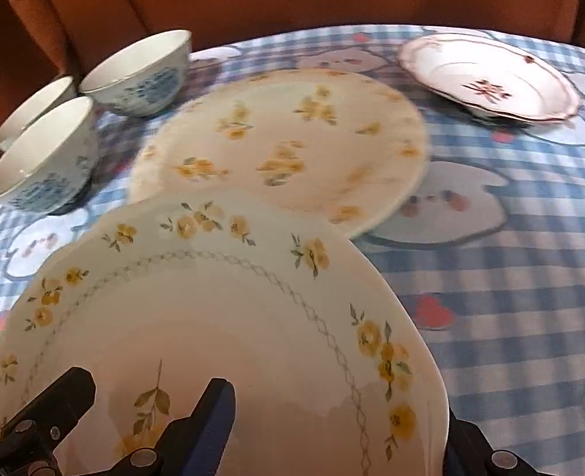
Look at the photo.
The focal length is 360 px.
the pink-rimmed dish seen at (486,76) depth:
30.7 centimetres
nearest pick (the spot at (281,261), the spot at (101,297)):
The spot at (281,261)
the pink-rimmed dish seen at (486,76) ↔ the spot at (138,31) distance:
44.3 centimetres
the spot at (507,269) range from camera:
18.4 centimetres
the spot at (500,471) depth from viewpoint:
5.7 centimetres
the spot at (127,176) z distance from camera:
30.1 centimetres
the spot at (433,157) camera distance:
24.8 centimetres
